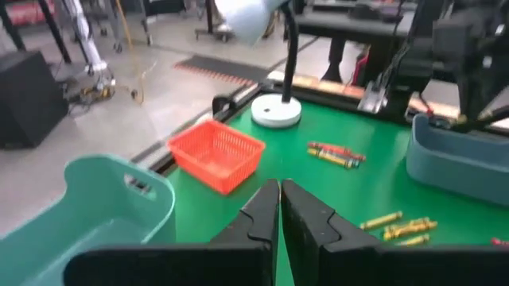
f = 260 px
[request] To line up the gripper with the yellow crayon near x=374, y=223, which way, left or right, should the yellow crayon be moved in the camera's view?
[reply] left
[request] Would pulling the teal bin near x=106, y=214 to the left bring it closer to the centre of the photo?
[reply] no
[request] Scanning the gripper left-to-right across the camera view, does it line up with the yellow crayon after or before crossing where it is now?
[reply] after
[request] To keep a napkin apart from the teal bin near x=106, y=214, which side of the photo, left or right, should it be placed on?
[reply] right
